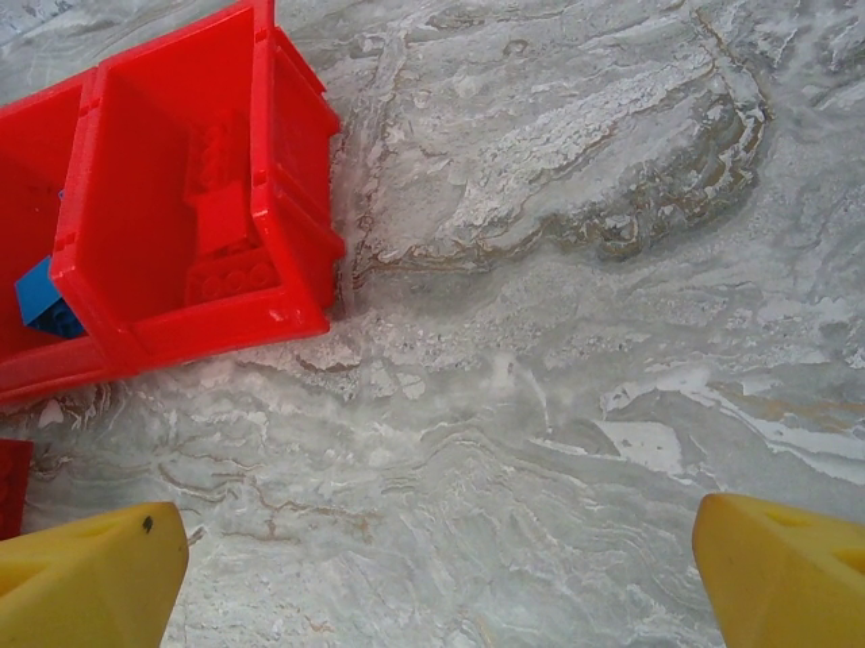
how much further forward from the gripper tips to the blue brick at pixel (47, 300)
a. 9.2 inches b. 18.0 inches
a
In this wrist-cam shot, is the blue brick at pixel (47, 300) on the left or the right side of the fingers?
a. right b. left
b
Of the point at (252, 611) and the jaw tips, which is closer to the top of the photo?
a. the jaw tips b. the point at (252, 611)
a
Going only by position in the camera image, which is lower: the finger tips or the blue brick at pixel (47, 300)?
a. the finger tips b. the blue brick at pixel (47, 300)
a
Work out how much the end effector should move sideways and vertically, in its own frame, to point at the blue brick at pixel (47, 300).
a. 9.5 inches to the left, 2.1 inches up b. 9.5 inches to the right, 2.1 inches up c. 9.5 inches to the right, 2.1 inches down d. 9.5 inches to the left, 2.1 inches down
d
